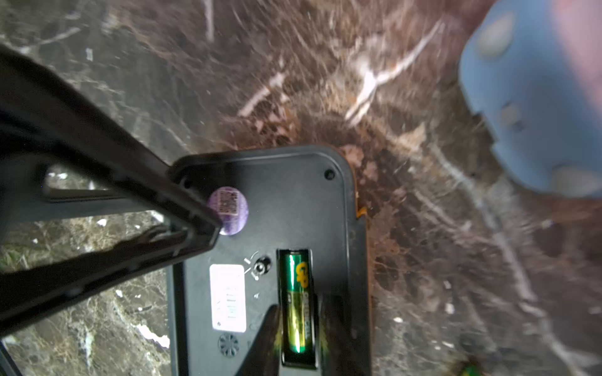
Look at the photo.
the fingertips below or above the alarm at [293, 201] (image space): Below.
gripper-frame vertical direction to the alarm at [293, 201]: Up.
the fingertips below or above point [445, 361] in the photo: Above.
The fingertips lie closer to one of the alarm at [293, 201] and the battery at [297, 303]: the battery.
